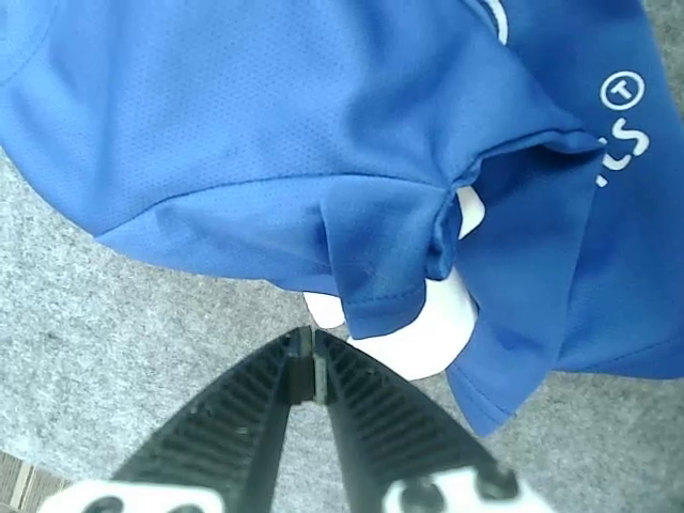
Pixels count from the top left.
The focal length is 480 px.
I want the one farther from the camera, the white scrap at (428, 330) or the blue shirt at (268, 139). The white scrap.
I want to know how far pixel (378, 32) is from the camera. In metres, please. Approximately 0.115 metres.
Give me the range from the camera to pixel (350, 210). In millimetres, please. Approximately 120 millimetres.
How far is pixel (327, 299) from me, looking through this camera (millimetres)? Approximately 196 millimetres.
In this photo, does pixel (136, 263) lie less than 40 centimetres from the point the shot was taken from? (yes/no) Yes.
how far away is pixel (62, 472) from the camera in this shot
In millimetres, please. Approximately 259 millimetres.
